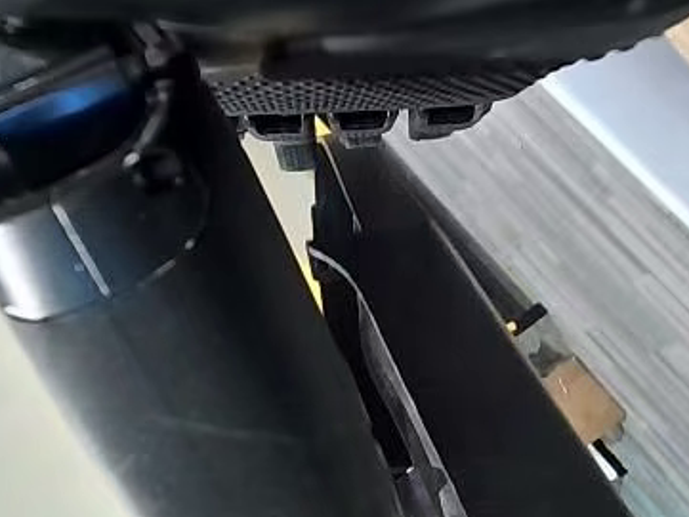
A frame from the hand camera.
[request] depth from camera for the spot at x=207, y=329
Measure in millimetres.
[reply] 61
[request] Let me know the depth of the spot at x=399, y=73. Measure in millimetres.
[reply] 68
[request] does the spot at x=226, y=165 exceed 46 millimetres in distance from the camera
Write 1 for yes and 0 for no.
[reply] 1
[request] I need to know if the spot at x=210, y=186 is closer than 100 millimetres to the camera. Write 1 for yes and 0 for no.
[reply] 1
